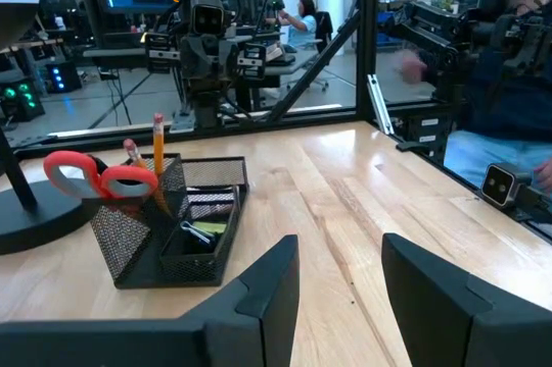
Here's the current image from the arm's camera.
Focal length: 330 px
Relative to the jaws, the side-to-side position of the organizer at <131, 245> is 18.6 centimeters to the left.
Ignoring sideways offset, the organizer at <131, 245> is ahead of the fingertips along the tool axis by 19.1 centimeters.
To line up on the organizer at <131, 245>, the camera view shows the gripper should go down.
